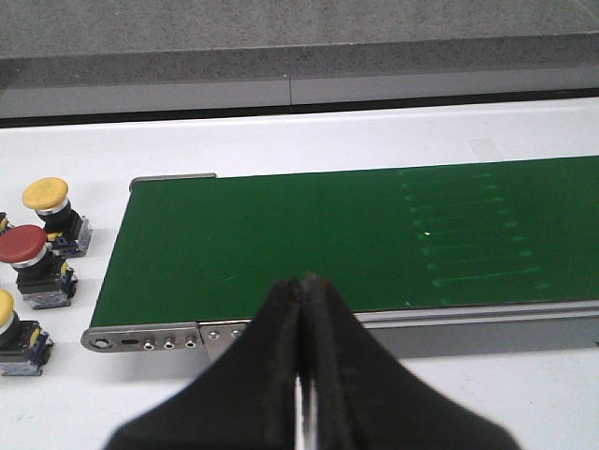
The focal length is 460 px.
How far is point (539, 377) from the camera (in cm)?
35.4
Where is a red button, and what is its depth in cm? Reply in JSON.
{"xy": [21, 243], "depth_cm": 36.6}
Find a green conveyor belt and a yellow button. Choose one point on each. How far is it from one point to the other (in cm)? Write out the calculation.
Green conveyor belt: at (440, 236), depth ≈ 36.6 cm
Yellow button: at (47, 192), depth ≈ 40.6 cm
Offset in the image plane ≈ 33.5 cm
Depth offset = 40.6 − 36.6 = 4.0 cm
Distance = √(offset in the image plane² + depth offset²) = √(33.5² + 4.0²) = 33.7 cm
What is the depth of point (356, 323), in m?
0.091
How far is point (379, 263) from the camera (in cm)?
34.9
